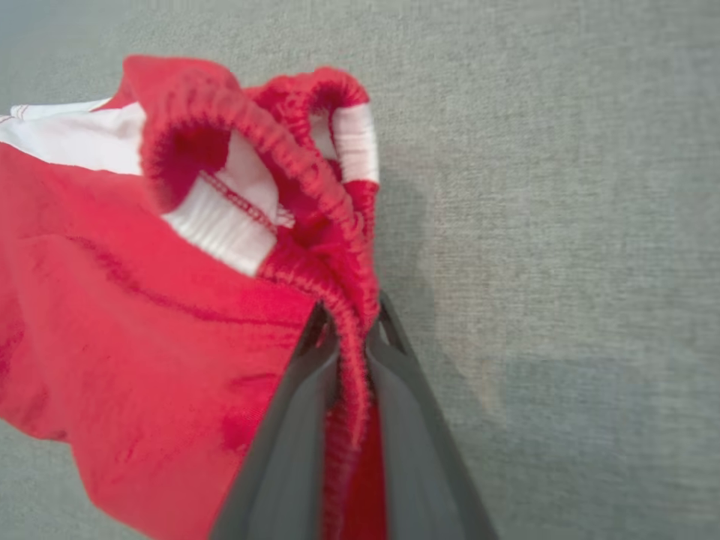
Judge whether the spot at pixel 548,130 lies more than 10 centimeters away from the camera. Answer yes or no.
Yes.
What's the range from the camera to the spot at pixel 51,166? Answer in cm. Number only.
20.7
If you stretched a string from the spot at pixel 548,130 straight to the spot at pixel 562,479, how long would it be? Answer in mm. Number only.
115
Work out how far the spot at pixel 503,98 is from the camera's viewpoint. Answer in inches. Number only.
5.6
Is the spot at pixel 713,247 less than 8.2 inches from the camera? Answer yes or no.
Yes.
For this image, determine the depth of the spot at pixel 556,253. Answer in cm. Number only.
12.5
